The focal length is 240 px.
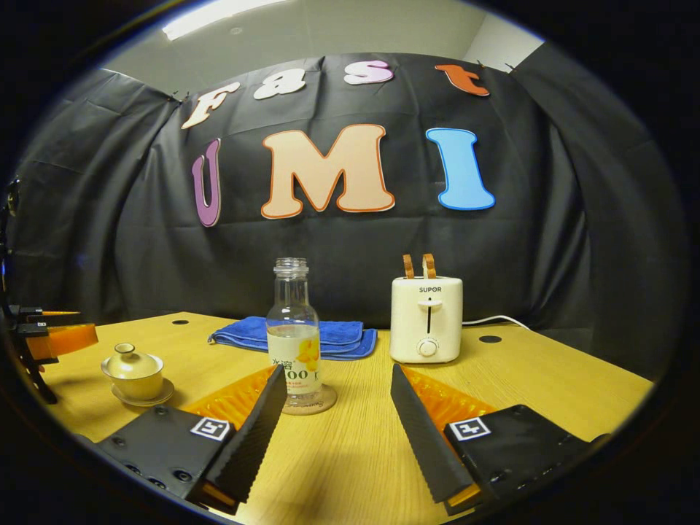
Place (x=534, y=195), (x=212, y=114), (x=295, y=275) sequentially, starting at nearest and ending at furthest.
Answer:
1. (x=295, y=275)
2. (x=534, y=195)
3. (x=212, y=114)

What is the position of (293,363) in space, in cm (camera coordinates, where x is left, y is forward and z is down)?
(5.9, 21.9, 12.1)

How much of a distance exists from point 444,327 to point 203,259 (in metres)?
0.737

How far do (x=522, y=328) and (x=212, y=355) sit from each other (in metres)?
0.752

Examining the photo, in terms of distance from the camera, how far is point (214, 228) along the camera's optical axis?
0.663 m

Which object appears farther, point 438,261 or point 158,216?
point 158,216

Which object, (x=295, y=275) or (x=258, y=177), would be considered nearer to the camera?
(x=295, y=275)

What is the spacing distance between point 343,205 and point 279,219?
18.6 cm

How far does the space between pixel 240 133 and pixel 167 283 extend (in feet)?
2.309

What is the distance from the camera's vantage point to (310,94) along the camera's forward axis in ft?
2.065

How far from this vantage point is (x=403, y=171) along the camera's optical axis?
57.6 centimetres

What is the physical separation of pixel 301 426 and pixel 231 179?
0.771m

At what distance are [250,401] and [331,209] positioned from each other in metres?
0.569

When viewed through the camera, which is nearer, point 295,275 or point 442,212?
point 295,275

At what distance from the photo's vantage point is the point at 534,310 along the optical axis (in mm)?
515

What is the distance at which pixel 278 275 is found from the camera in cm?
24.7

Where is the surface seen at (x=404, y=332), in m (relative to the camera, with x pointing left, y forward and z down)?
(-0.091, 0.365, 0.133)

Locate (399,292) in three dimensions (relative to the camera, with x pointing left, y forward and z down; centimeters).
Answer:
(-8.2, 37.6, 5.6)

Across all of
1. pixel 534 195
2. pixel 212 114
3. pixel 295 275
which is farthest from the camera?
pixel 212 114

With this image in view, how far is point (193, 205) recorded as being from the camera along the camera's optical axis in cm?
67.4

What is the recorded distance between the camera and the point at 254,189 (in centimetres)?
63.8

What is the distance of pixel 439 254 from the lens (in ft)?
1.852

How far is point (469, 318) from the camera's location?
56.4 cm
